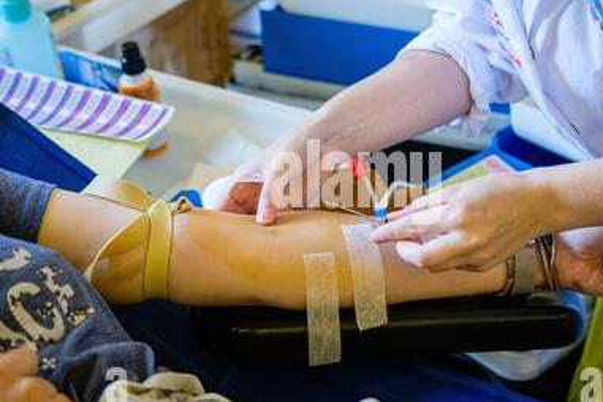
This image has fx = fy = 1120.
[request] Next, the distance between the spray bottle at (141,89) and the adhesive tape on arm at (322,309).
[reply] ~43.9 cm
[request] How far off is the spray bottle at (141,89) from whoever took this picture?
[reply] ~126.0 cm
[request] closest to cam between the point at (41,64) and the adhesive tape on arm at (322,309)?
[reply] The adhesive tape on arm at (322,309)
[request] Check the photo: how much farther is the point at (89,67) than the point at (358,231)?
[reply] ~30.5 cm
